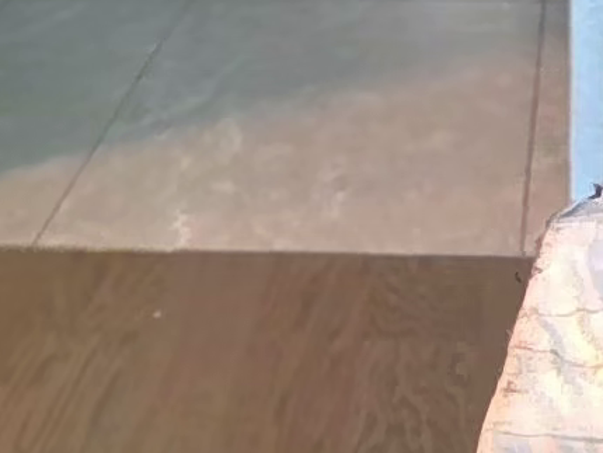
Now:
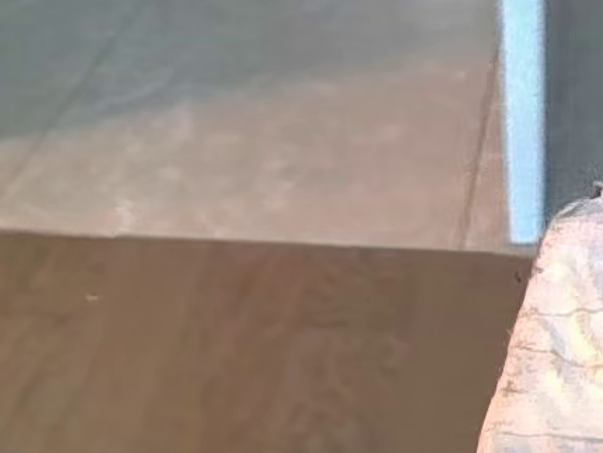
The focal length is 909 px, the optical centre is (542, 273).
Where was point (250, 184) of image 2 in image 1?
[304, 195]
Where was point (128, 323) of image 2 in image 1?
[194, 337]
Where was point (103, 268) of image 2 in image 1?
[164, 283]
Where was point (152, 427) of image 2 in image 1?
[227, 441]
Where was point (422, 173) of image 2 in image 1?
[475, 179]
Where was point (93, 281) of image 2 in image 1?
[155, 296]
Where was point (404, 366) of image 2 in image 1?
[475, 374]
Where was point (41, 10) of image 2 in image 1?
[79, 26]
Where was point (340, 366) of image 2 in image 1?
[410, 375]
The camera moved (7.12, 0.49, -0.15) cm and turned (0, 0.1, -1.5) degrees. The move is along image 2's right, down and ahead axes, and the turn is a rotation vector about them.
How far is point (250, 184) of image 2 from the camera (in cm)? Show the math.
In image 1: (304, 195)
Lens distortion: small
Corrected for the turn = (304, 195) rotated by (0, -0.1, 1.5) degrees = (304, 189)
Shift in x = 304 - 250 = 54 px
Pixels from centre = 304 - 542 = -238 px
Depth = (focal length * move right - pixels from centre * move ahead) / shift = (909 * 7.12 - (-238) * (-0.15)) / 54 = (6472.08 - 35.7) / 54 = 6436.38 / 54 = 119.2 cm
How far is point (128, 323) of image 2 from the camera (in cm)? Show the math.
In image 1: (194, 337)
Lens distortion: small
Corrected for the turn = (194, 337) rotated by (0, -0.1, 1.5) degrees = (191, 328)
Shift in x = 191 - 128 = 63 px
Pixels from centre = 191 - 542 = -351 px
Depth = (focal length * move right - pixels from centre * move ahead) / shift = (909 * 7.12 - (-351) * (-0.15)) / 63 = (6472.08 - 52.65) / 63 = 6419.43 / 63 = 101.9 cm
